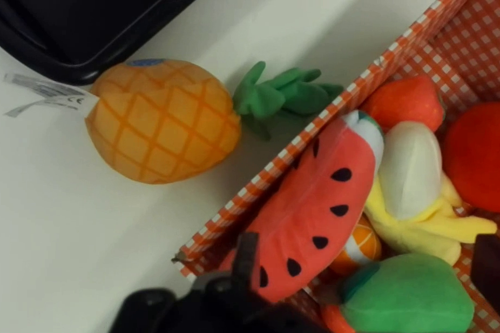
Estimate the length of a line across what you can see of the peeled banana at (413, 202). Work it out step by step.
Real span ≈ 6.2 cm
Edges: (375, 229), (448, 178)
Apparent span = sqrt((448 - 375)^2 + (229 - 178)^2) = 89 px
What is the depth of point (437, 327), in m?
0.239
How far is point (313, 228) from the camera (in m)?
0.221
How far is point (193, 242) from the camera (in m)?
0.230
